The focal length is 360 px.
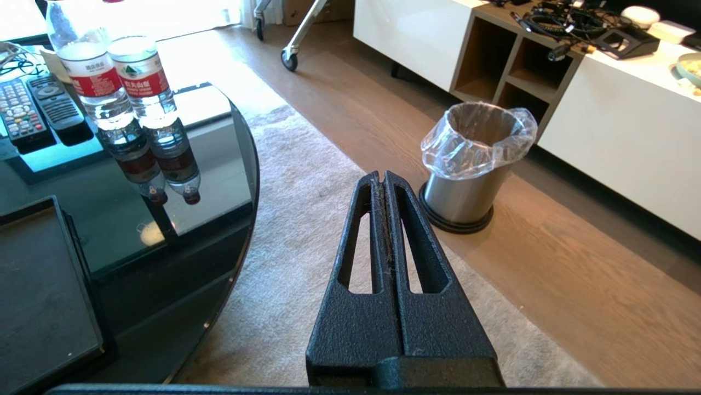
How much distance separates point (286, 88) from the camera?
1.574 metres

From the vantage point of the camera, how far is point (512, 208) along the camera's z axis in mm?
1131

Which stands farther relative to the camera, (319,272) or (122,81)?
(319,272)

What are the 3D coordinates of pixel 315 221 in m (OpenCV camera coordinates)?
(-0.101, 0.047, 1.052)

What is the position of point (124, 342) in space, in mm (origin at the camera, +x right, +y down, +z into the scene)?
(-228, 138, 363)

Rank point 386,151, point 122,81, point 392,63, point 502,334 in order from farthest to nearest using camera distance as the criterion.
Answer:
point 392,63 → point 386,151 → point 502,334 → point 122,81

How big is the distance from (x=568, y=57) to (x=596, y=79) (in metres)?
0.206

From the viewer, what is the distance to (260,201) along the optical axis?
109.4 centimetres

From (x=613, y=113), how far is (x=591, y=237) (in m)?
0.361

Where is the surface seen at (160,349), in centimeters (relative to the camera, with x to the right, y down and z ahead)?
(-19.0, 14.5, 36.1)

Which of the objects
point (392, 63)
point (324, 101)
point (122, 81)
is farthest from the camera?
point (392, 63)

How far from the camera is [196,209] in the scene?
0.487 m

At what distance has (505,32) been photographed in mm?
1293

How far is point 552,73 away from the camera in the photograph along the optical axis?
44.95 inches

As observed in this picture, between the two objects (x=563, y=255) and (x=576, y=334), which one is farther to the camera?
(x=563, y=255)

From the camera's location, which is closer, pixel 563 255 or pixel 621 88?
pixel 621 88

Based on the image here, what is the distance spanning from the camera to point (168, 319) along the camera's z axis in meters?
0.384

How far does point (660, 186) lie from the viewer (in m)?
0.943

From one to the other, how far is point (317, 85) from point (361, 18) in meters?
0.371

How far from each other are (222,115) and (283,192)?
514 millimetres

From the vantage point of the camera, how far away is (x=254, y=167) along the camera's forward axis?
547mm

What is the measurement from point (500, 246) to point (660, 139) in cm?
46.9

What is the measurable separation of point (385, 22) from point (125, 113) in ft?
4.087
